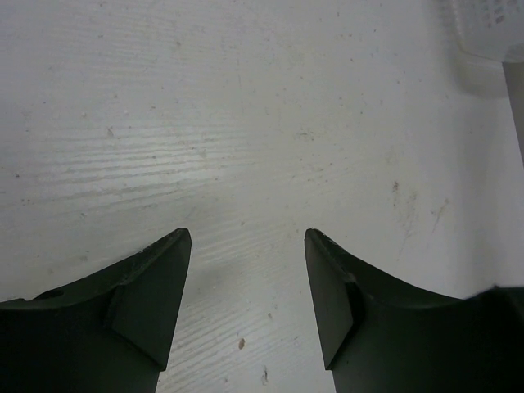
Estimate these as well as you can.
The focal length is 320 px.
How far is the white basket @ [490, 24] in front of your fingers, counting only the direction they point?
12.8 inches.
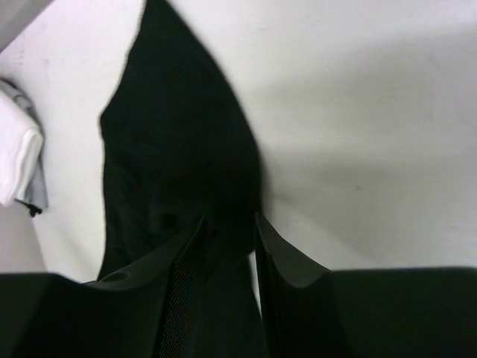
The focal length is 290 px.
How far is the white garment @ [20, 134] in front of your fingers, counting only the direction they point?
8.5 inches.
